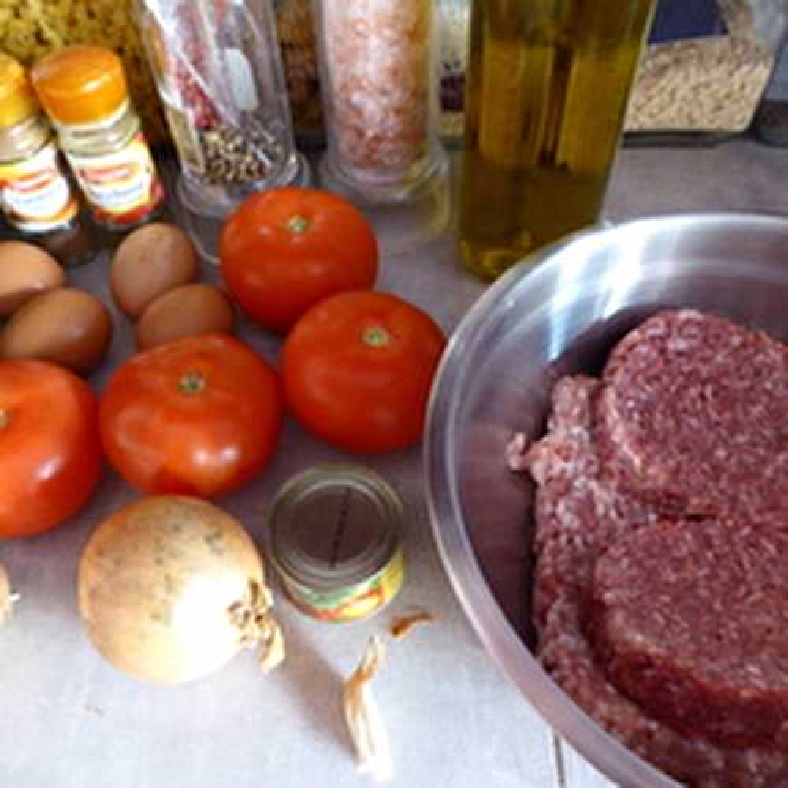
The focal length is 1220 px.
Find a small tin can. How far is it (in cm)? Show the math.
Location: (338, 542)
Edge pixels: (327, 465), (350, 620)
Apparent span = √((350 - 327)² + (620 - 465)²) = 157 px
Real span ≈ 6.5 cm
Depth = focal length × real span / apparent span = 1220 × 6.5 / 157 = 50.5 cm
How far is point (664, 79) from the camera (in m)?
0.630
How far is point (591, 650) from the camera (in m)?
0.481
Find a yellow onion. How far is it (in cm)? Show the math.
Location: (174, 590)
Edge pixels: (84, 549), (281, 640)
Apparent span = √((281 - 84)² + (640 - 549)²) = 217 px
Real span ≈ 8.4 cm
Depth = focal length × real span / apparent span = 1220 × 8.4 / 217 = 47.2 cm
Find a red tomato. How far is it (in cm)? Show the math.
Location: (191, 416)
Edge pixels: (101, 438), (279, 394)
Apparent span = √((279 - 101)² + (438 - 394)²) = 183 px
Real span ≈ 7.7 cm
Depth = focal length × real span / apparent span = 1220 × 7.7 / 183 = 51.3 cm
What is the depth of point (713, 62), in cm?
62.2
